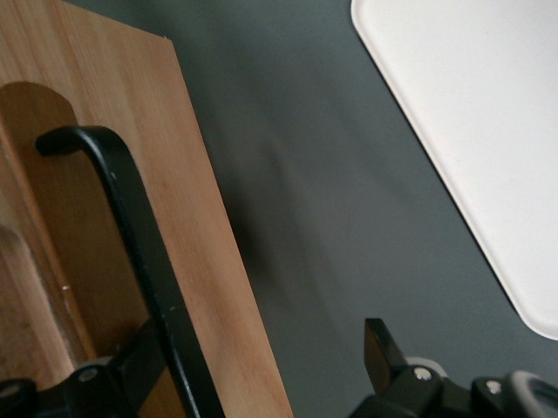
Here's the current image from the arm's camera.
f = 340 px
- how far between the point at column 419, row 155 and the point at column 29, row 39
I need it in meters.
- 0.304 m
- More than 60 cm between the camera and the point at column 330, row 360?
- No
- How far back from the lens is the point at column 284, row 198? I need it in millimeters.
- 392 mm
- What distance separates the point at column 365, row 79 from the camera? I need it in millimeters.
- 328 mm
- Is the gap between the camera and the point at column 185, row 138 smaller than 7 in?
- No
